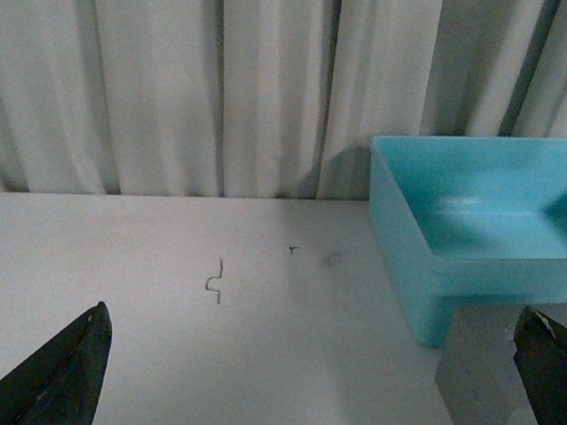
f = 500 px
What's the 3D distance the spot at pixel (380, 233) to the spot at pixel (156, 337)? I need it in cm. Approximately 26.0 cm.
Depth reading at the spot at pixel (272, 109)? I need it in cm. Depth: 56.6 cm.
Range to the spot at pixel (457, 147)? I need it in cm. Depth: 58.7 cm.
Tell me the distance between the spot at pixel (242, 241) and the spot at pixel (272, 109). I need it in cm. Approximately 15.4 cm.
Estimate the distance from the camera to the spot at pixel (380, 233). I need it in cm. Depth: 54.8 cm.
